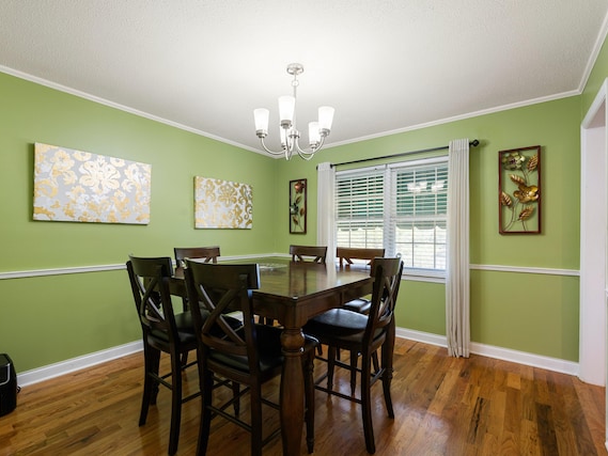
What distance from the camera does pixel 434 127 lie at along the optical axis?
10.9 ft

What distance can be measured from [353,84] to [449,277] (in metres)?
2.04

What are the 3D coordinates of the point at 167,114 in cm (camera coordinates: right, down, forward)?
(-140, -116, 306)

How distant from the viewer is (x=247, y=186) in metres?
4.13

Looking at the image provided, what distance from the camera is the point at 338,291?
64.9 inches

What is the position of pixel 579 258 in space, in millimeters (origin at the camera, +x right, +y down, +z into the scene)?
(2276, 256, 2650)

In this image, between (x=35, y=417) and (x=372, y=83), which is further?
(x=372, y=83)

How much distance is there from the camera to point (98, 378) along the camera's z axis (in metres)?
2.37

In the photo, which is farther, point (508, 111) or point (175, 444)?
point (508, 111)

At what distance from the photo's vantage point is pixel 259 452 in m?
1.36

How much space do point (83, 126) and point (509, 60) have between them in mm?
3356

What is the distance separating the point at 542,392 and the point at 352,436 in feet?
5.20

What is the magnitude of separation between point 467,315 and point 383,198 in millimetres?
1520

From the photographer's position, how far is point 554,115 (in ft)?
9.09

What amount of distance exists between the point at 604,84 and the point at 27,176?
3.94 metres

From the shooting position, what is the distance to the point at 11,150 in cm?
218

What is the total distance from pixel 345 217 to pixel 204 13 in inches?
111

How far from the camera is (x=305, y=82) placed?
7.98ft

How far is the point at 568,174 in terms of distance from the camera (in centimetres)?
270

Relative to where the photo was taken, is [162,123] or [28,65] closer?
[28,65]

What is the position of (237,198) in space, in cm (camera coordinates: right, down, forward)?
(-88, -39, 397)

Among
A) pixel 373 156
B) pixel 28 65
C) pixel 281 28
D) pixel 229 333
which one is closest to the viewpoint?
pixel 229 333

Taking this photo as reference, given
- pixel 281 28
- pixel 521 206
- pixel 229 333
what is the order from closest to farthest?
1. pixel 229 333
2. pixel 281 28
3. pixel 521 206
